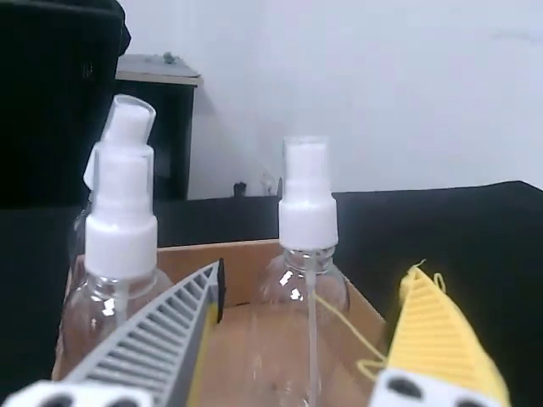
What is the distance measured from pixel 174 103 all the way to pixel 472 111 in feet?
4.127

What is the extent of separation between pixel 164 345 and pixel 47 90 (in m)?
0.495

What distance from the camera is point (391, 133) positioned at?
0.919m

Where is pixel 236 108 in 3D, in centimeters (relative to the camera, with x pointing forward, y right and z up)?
(165.6, -11.2, 39.1)

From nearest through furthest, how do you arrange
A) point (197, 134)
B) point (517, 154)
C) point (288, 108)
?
1. point (517, 154)
2. point (288, 108)
3. point (197, 134)

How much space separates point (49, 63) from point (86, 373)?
1.624ft

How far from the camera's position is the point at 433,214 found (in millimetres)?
510

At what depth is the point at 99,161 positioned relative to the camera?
132mm

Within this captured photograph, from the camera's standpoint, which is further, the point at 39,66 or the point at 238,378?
the point at 39,66

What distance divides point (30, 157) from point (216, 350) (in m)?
0.412

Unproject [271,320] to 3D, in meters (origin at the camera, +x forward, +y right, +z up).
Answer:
(0.174, 0.004, -0.055)

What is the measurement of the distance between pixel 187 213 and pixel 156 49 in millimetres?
1641

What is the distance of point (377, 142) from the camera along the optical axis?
0.960m

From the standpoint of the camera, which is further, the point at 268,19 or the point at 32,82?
the point at 268,19

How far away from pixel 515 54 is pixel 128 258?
0.746 meters

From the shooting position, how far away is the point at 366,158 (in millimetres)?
999

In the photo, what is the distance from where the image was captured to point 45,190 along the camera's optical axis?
0.545 meters

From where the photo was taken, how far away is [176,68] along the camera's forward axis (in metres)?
1.787

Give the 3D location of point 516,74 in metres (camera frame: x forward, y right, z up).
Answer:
(0.651, 0.428, 0.211)

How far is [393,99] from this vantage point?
2.969 ft

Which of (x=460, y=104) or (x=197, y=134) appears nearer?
(x=460, y=104)

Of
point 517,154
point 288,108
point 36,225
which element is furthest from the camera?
point 288,108

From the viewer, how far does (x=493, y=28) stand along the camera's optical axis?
0.676 metres
